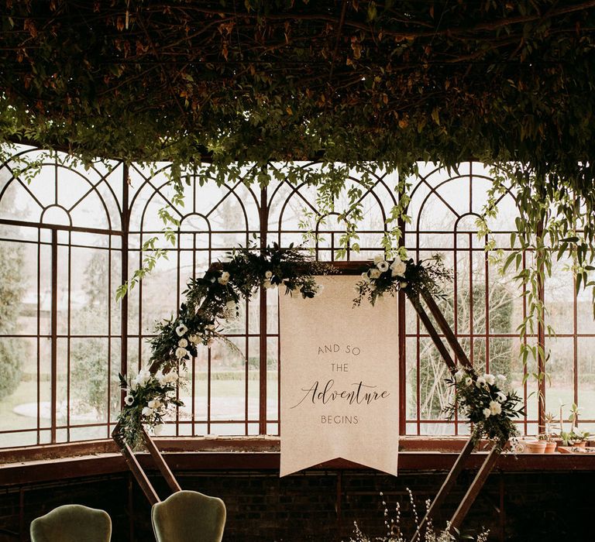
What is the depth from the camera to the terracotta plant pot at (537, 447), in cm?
518.8
